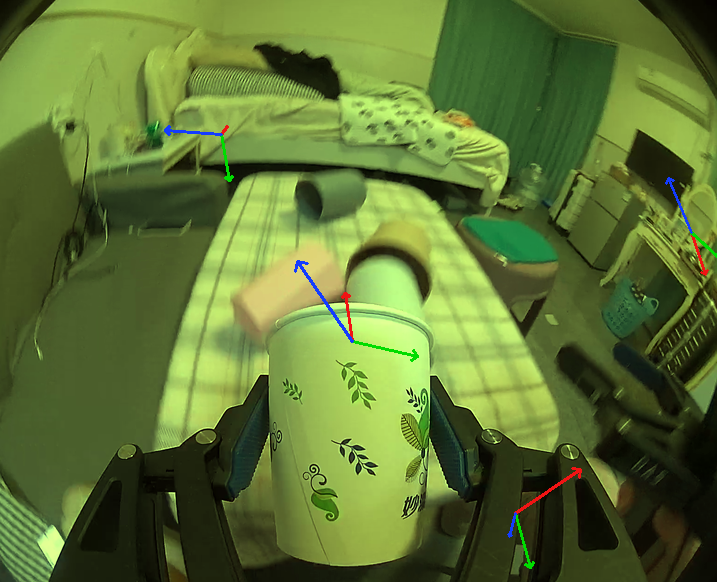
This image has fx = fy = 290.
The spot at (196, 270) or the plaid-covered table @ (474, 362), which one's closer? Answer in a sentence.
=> Out of the plaid-covered table @ (474, 362) and the spot at (196, 270), closest to the camera is the plaid-covered table @ (474, 362).
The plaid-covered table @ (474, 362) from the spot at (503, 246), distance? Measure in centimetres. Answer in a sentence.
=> The straight-line distance between the plaid-covered table @ (474, 362) and the spot at (503, 246) is 42.7 cm.
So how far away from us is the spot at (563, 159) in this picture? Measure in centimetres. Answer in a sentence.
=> The scene depth at the spot at (563, 159) is 243.4 cm.
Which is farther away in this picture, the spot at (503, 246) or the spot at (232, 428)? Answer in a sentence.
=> Of the spot at (503, 246) and the spot at (232, 428), the more distant from the viewpoint is the spot at (503, 246).
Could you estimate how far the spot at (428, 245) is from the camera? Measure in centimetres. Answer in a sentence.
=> Relative to the camera, the spot at (428, 245) sits at a depth of 31.7 cm.
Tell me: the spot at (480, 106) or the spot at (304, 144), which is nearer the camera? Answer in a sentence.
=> Of the spot at (480, 106) and the spot at (304, 144), the shallower in depth is the spot at (304, 144).
